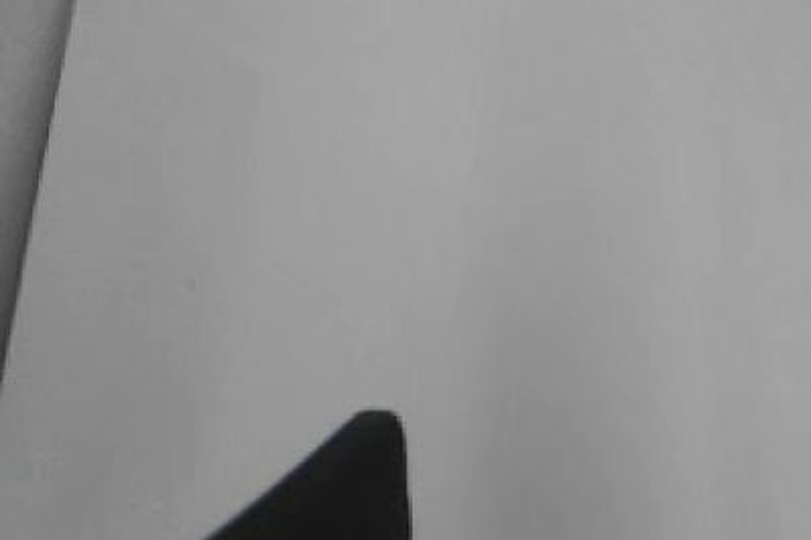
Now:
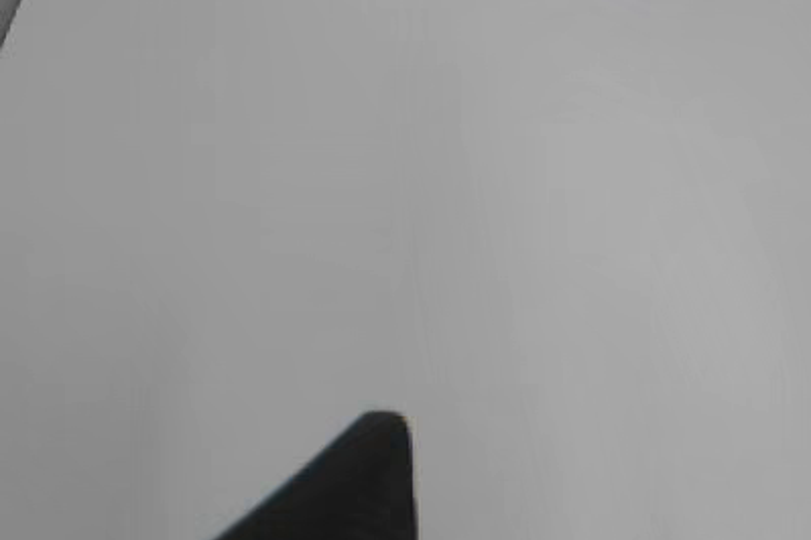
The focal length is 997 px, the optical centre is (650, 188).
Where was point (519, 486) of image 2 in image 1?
out of view
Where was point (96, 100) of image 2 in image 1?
[149, 324]
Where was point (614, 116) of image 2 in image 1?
[758, 386]
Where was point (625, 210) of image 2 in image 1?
out of view
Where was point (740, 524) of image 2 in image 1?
out of view
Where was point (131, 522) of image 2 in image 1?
out of view
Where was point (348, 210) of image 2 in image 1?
[439, 527]
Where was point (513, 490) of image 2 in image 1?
out of view
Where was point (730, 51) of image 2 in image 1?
out of view
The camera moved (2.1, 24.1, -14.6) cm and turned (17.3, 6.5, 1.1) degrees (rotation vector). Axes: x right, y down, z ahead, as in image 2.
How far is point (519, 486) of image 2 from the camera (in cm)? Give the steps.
Same point in image 1: out of view, so can't triangulate
Estimated depth ≈ 38.4 cm
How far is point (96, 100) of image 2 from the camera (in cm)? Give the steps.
Same point in image 1: (149, 324)
Lens distortion: small
Corrected for the turn = (149, 324) rotated by (-17.3, -6.5, -1.1) degrees = (-57, 691)
Disparity in y = 691 - 100 = 591 px
Pixels from centre = 691 - 188 = 503 px
Depth = (focal length × move down - pixels from centre × move ahead) / disparity = (997 × 24.1 - 503 × (-14.6)) / 591 = (24027.7 - (-7343.8)) / 591 = 31371.5 / 591 = 53.1 cm
